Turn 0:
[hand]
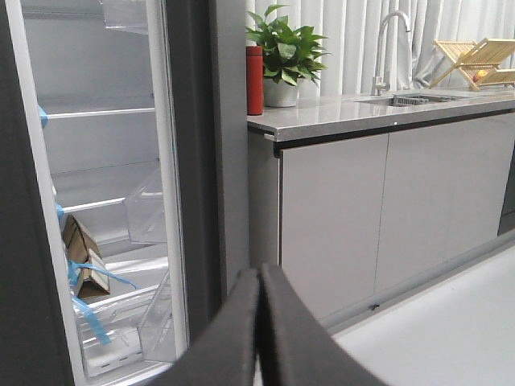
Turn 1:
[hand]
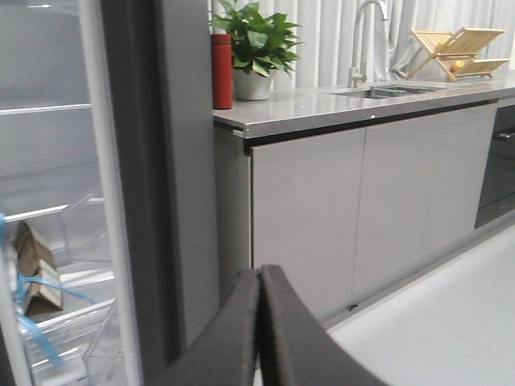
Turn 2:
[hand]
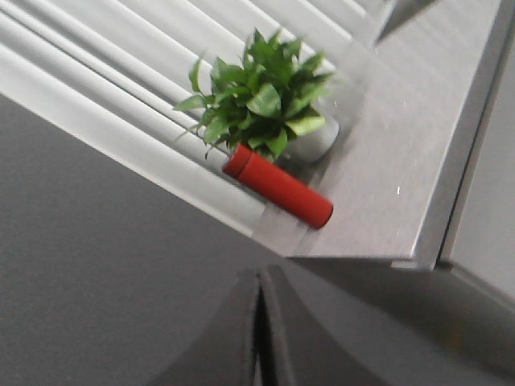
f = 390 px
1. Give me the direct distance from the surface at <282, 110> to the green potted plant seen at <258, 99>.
0.06 meters
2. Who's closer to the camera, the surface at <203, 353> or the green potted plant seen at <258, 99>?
The surface at <203, 353>
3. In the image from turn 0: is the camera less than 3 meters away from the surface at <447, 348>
Yes
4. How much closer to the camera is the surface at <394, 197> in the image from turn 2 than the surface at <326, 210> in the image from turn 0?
0.74 meters
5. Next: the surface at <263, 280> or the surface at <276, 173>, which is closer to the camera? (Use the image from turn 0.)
The surface at <263, 280>
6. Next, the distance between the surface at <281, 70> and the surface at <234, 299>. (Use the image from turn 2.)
0.79 meters
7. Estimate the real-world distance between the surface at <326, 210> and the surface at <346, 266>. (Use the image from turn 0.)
0.25 meters
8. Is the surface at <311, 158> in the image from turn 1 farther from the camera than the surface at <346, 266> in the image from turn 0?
No
